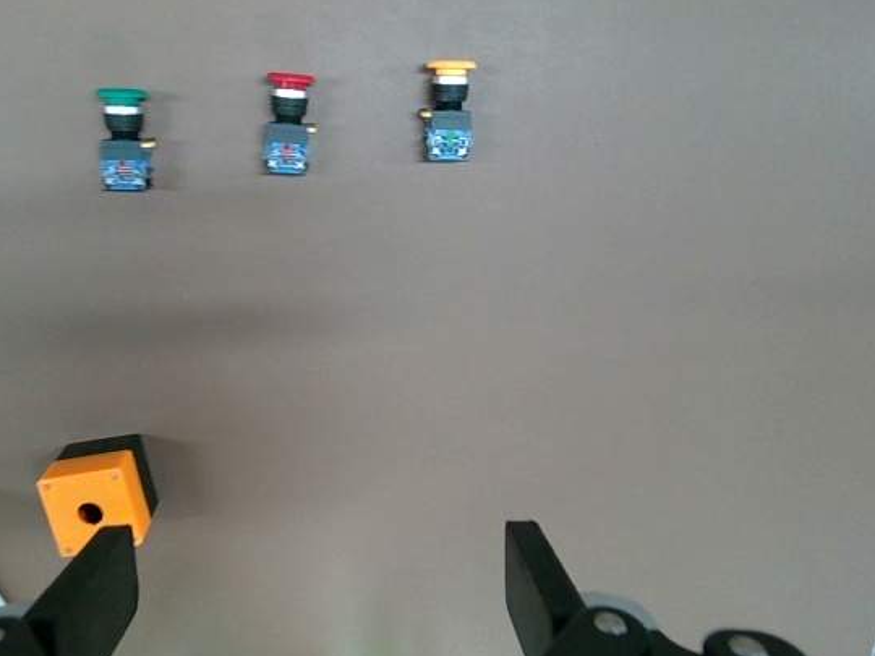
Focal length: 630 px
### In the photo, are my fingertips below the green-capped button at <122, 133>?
Yes.

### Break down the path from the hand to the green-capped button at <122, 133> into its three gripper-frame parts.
To get to the green-capped button at <122, 133>: 17.4 centimeters left, 15.6 centimeters up and 34.8 centimeters forward.

